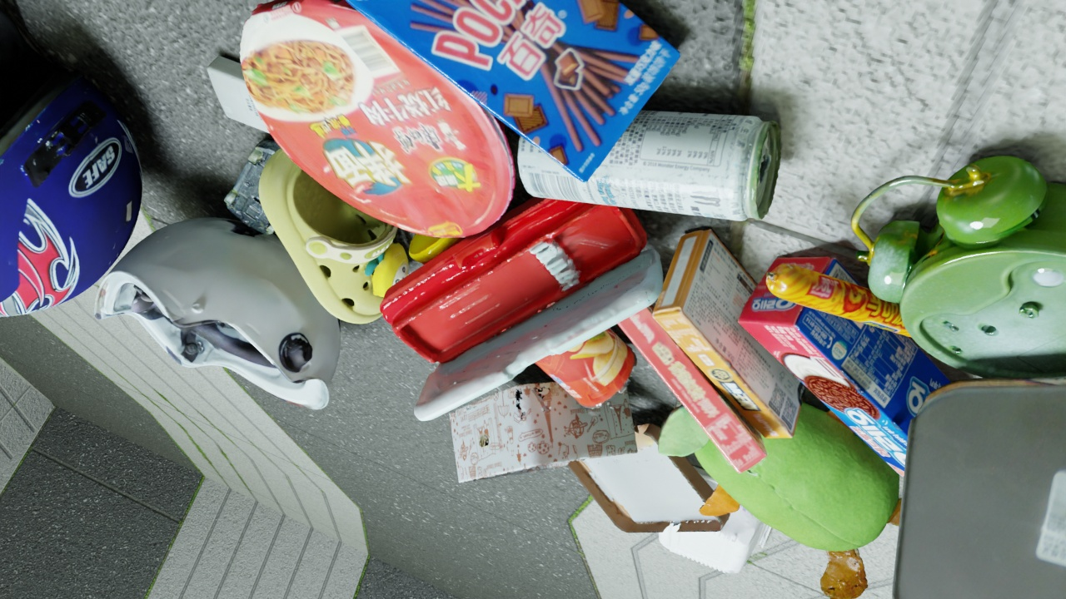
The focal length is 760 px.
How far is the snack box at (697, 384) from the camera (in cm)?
57.2
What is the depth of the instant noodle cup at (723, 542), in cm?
89.4
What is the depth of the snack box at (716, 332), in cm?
54.3
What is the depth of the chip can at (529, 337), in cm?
63.9
